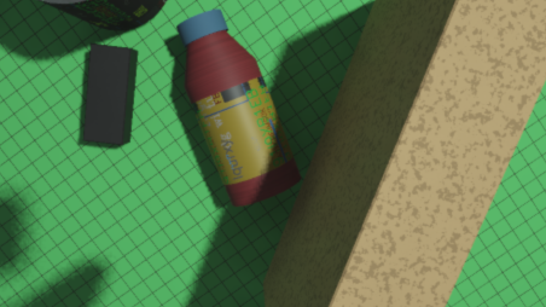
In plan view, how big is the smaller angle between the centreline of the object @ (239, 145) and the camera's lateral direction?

69°

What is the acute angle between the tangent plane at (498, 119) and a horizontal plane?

0°

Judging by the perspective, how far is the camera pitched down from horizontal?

83°

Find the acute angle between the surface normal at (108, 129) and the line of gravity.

0°

